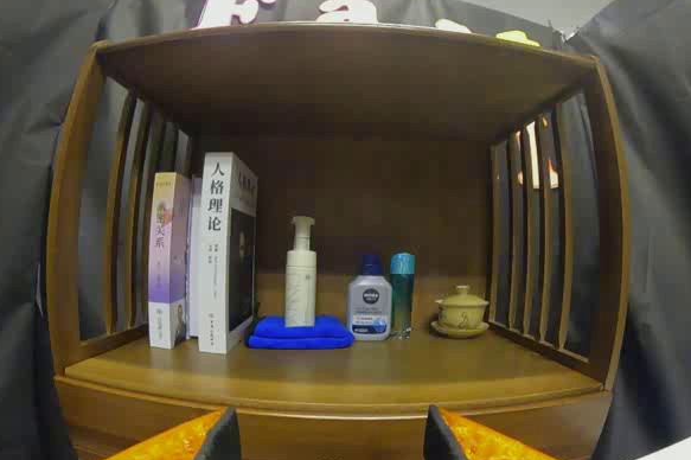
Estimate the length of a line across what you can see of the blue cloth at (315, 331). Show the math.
Physical span ~ 12.2 cm
Edges: (254, 331), (349, 331)
Span in pixels = 349 - 254 = 95 px
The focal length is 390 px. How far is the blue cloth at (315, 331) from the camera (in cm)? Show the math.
Depth = focal length * physical span / span in pixels = 390 * 12.2 / 95 = 50.1 cm
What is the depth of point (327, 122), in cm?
58.4
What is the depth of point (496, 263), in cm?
63.0
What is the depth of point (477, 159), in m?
0.663
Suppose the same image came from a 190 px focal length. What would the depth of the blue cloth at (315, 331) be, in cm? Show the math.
Depth = focal length * physical span / span in pixels = 190 * 12.2 / 95 = 24.4 cm
